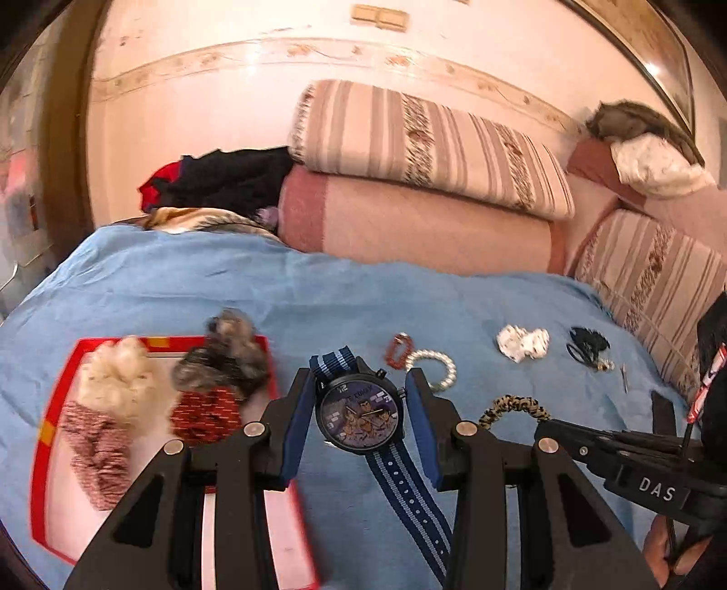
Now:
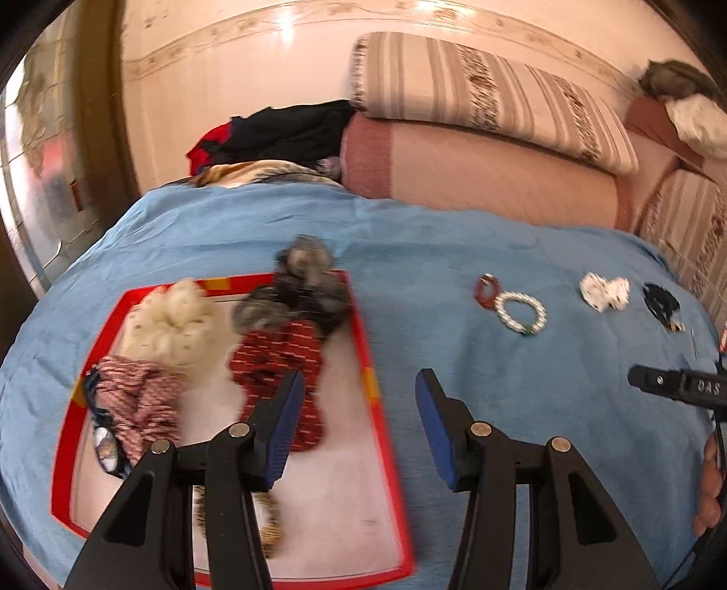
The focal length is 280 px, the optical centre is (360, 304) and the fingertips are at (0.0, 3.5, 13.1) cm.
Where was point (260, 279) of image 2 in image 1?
[194, 341]
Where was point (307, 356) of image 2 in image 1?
[230, 417]
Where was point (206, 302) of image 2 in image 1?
[149, 360]
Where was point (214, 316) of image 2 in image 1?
[155, 373]
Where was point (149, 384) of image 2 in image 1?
[104, 433]
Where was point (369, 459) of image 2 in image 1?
[284, 500]
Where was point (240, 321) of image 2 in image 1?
[177, 380]
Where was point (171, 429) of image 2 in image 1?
[122, 472]
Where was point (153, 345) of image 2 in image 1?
[106, 397]
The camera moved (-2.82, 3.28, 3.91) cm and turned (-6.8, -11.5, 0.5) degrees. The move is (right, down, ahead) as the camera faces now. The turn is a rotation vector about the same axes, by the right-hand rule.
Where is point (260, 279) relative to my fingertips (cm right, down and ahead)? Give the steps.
Same point in image 1: (194, 341)
Lens distortion: too large to triangulate
Depth ~ 26.7 cm
Right of the camera ~ -10.0 cm
Down from the camera ~ -2.5 cm
From the fingertips = (right, down, depth) - fingertips = (-10.0, -2.5, 26.7) - (0.0, 3.5, 13.1) = (-10.0, -6.0, 13.6) cm
Between the fingers? no
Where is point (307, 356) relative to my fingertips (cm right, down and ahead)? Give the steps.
Same point in image 1: (230, 417)
Lens distortion: too large to triangulate
Depth ~ 18.0 cm
Right of the camera = (x - centre x) * depth / focal length = (307 - 360) * 18.0 / 280 = -3.4 cm
Down from the camera = (y - centre y) * depth / focal length = (356 - 304) * 18.0 / 280 = 3.3 cm
From the fingertips = (right, down, depth) - fingertips = (-3.4, 3.3, 18.0) - (0.0, 3.5, 13.1) = (-3.4, -0.2, 4.9) cm
Between the fingers? no
